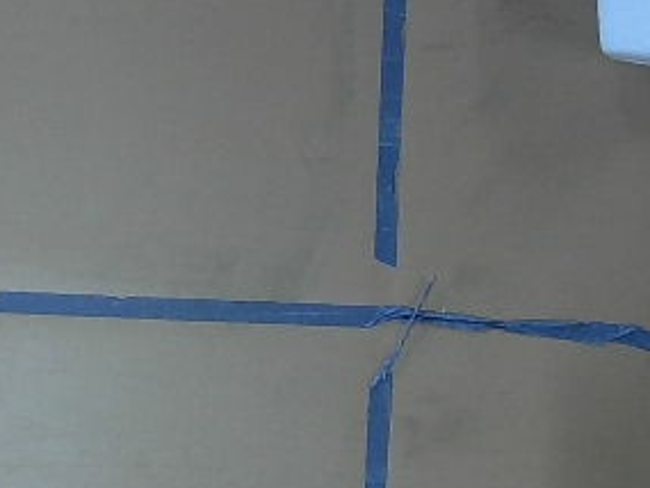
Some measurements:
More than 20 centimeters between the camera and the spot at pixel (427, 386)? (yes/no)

yes

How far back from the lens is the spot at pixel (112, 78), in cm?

47.1 centimeters

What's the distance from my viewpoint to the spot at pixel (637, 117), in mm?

465 millimeters

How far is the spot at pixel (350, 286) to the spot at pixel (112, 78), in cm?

13.9 centimeters

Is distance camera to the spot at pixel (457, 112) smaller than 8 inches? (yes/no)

no

